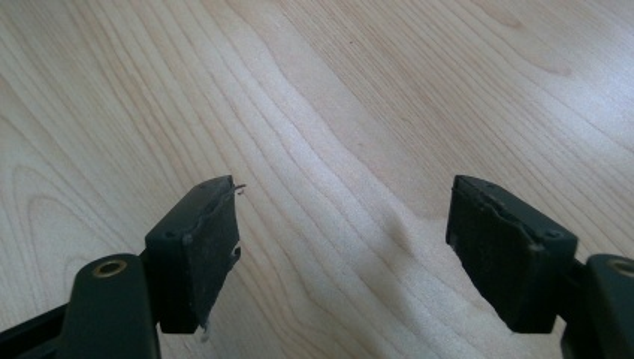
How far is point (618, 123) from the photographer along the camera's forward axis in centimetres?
15.3

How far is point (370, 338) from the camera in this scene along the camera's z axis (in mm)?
121

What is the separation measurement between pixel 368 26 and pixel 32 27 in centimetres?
15.6

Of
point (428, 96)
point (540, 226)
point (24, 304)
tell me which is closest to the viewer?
point (540, 226)

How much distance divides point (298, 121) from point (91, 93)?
9.1 centimetres

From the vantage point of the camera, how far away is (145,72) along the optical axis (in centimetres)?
14.5

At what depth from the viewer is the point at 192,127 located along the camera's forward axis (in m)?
0.139

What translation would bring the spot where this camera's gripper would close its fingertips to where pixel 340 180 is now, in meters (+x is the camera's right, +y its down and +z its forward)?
(0.001, -0.006, 0.024)

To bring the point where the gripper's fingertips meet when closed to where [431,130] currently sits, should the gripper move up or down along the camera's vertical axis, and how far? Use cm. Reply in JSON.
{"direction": "up", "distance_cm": 2.8}

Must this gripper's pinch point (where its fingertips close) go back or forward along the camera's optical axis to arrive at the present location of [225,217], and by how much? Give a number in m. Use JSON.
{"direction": "back", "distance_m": 0.025}

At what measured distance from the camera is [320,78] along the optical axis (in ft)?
0.490

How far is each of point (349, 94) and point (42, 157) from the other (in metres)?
0.131

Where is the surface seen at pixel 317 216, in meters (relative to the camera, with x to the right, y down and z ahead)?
(0.001, 0.015, 0.132)

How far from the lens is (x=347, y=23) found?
159 mm

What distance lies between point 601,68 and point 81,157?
245 millimetres

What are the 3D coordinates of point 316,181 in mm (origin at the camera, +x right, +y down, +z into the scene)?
(0, 1, 136)

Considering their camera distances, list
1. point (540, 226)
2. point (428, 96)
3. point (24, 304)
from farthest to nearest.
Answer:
point (428, 96), point (24, 304), point (540, 226)

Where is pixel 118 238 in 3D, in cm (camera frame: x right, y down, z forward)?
(-7.6, 2.3, 12.5)

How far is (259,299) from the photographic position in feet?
0.400

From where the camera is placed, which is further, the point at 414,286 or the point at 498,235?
the point at 414,286

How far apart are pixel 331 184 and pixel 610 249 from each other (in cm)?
12.1

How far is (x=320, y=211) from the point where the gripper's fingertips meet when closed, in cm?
2.2

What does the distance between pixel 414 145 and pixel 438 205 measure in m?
0.028

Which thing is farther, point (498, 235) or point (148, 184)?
point (148, 184)

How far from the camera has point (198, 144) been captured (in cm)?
13.7

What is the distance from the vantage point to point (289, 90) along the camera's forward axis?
0.147 metres

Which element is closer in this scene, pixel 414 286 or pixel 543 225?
pixel 543 225
